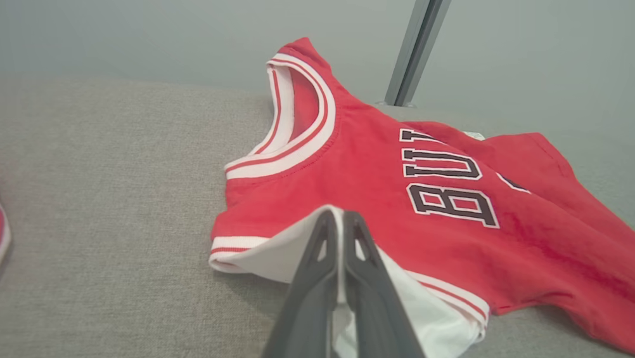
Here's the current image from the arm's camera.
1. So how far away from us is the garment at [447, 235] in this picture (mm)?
I'd estimate 200 millimetres.
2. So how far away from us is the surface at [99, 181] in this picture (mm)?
I'd estimate 218 millimetres.
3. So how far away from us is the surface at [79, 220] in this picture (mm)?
I'd estimate 193 millimetres.
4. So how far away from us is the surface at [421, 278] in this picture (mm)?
I'd estimate 172 millimetres.
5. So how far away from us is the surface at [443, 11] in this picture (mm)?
I'd estimate 609 millimetres.
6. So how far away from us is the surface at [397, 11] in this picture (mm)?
I'd estimate 595 millimetres.
